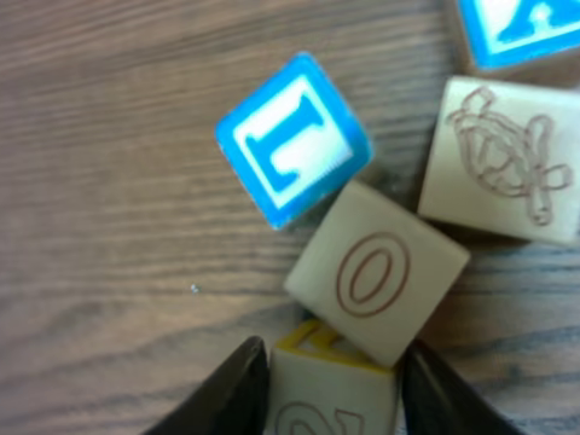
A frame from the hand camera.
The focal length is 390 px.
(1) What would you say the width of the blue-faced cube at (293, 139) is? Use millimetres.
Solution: about 30 mm
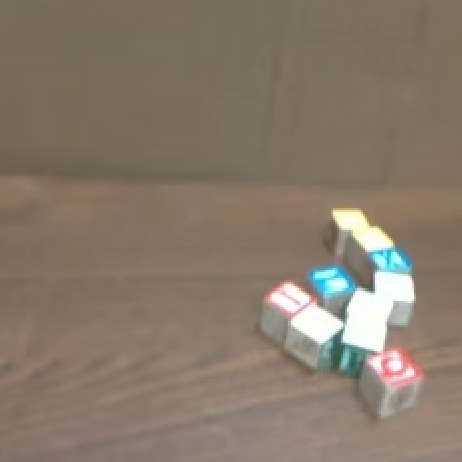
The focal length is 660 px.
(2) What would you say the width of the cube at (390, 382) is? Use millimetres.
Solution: about 45 mm
